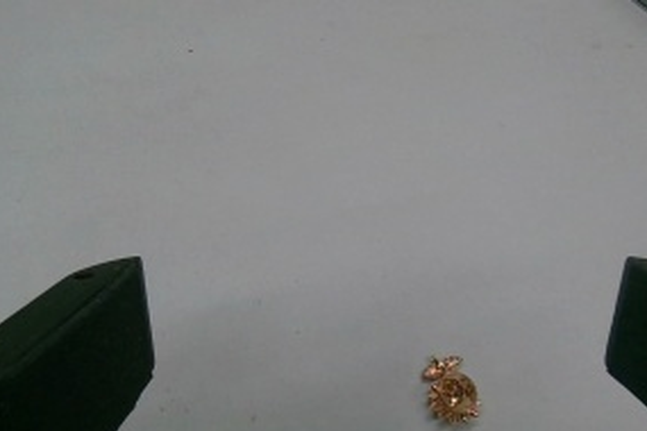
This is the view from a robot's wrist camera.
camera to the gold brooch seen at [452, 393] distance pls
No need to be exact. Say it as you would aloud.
Fourteen centimetres.
